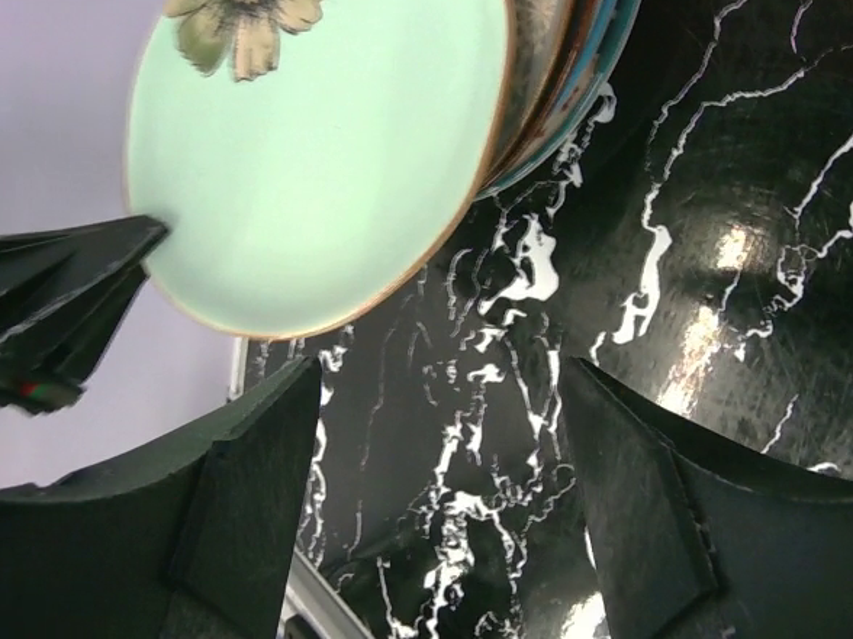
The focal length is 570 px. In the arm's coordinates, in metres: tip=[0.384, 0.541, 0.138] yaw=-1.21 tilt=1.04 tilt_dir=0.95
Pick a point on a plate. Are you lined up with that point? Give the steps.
Plate: at (303, 157)
Going straight down, the gripper lands at: (640, 327)
Gap right in the image ≈ -0.100 m
Gap up in the image ≈ 0.072 m
Image right, in the arm's axes = (cos(yaw), sin(yaw)) = (cos(-1.21), sin(-1.21)) = (0.353, -0.936)
Image up, in the arm's axes = (-sin(yaw), cos(yaw)) = (0.936, 0.353)
Move = gap right × image right + gap up × image up = -0.100 × (0.353, -0.936) + 0.072 × (0.936, 0.353) = (0.032, 0.119) m
New position = tip + move = (0.384, 0.541) + (0.032, 0.119) = (0.416, 0.660) m
Length of the move = √(0.032² + 0.119²) = 0.123 m
Lined up (within 0.02 m)? 0.123 ≥ 0.02, so no
